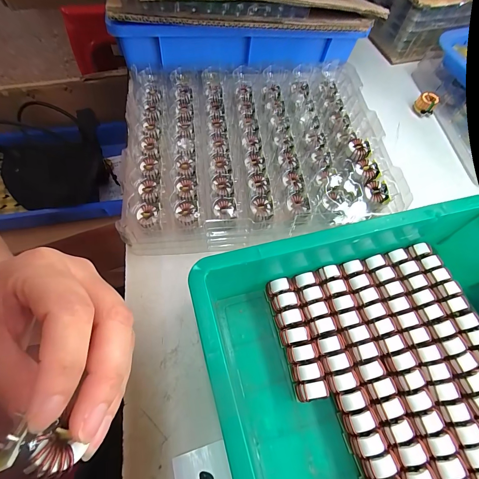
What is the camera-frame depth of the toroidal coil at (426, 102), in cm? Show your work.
Edge pixels: (432, 92), (418, 115)
True size parallel to the image plane ≈ 4.0 cm
Size in the image = √((432 − 418)² + (115 − 92)²) = 27 px
Focal length ≈ 280 px
Distance = focal length × true size ÷ size in the image = 280 × 4.0 ÷ 27 = 41.5 cm
